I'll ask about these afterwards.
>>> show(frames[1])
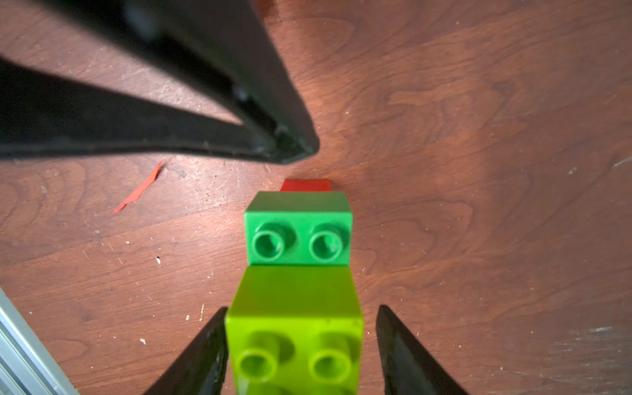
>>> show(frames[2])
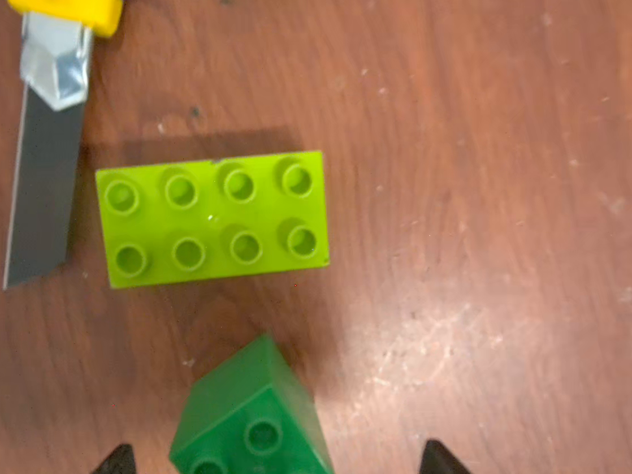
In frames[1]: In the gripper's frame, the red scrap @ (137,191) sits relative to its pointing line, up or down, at 14 mm up.
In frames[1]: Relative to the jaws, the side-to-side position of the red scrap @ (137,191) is 128 mm left.
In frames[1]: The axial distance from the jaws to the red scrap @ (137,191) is 87 mm.
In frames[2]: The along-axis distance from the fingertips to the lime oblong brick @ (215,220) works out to 36 mm.
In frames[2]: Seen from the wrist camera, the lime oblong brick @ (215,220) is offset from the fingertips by 19 mm left.
